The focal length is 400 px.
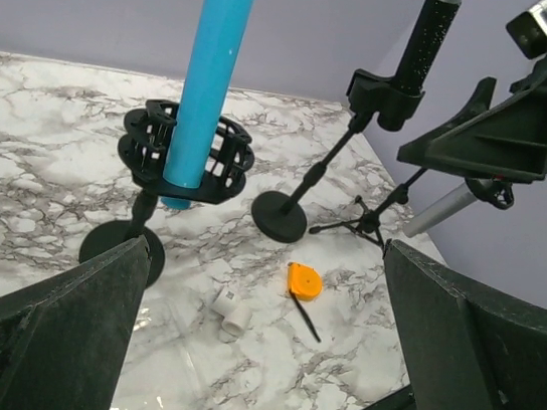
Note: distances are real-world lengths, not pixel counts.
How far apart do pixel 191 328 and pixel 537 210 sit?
0.713 m

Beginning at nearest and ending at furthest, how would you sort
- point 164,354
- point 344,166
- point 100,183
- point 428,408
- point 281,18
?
1. point 428,408
2. point 164,354
3. point 100,183
4. point 281,18
5. point 344,166

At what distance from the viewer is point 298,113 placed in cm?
99.5

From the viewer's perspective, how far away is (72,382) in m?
0.098

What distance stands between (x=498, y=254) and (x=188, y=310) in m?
0.685

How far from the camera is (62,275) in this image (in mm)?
105

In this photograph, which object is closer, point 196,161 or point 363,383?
point 196,161

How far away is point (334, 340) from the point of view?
0.626 meters

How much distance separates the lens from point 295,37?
88.6 centimetres

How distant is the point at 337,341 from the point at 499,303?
58.1 cm

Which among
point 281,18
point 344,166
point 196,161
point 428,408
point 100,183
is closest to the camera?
point 428,408

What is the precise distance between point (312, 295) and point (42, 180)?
1.427 feet

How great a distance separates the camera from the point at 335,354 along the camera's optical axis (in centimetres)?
61.1

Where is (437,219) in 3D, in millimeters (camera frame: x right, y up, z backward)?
(268, -24, -634)

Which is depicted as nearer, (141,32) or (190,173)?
(190,173)

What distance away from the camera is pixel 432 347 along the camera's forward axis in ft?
0.336

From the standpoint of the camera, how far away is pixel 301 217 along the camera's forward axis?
0.742 m

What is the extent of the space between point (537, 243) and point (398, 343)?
1.227 ft

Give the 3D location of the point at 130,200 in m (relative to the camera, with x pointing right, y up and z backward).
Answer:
(-0.219, 0.007, -0.605)

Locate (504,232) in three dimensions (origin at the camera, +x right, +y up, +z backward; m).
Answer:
(0.500, -0.060, -0.838)

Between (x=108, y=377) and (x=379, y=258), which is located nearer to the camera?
(x=108, y=377)

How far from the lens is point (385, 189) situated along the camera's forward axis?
3.182ft

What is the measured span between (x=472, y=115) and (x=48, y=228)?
52.2 cm
